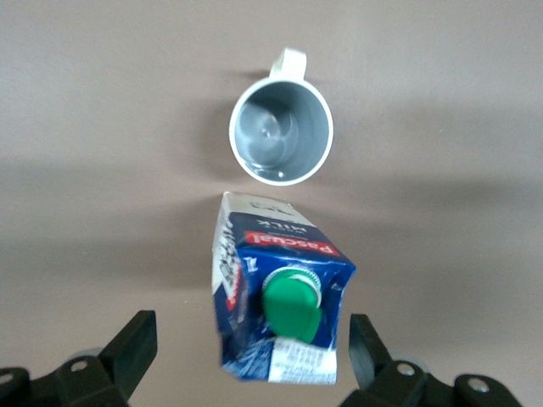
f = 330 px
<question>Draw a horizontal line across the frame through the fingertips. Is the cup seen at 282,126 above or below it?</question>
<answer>above</answer>
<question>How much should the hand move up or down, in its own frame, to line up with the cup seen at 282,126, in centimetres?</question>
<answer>up by 13.0</answer>
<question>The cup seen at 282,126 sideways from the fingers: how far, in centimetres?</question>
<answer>right by 1.8</answer>
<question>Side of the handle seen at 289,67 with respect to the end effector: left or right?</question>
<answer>right</answer>
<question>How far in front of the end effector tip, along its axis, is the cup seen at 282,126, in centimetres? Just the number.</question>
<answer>19.1</answer>
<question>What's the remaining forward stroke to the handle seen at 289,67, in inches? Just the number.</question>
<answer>4.1</answer>
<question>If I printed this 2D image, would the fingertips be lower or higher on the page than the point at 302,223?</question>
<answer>lower</answer>
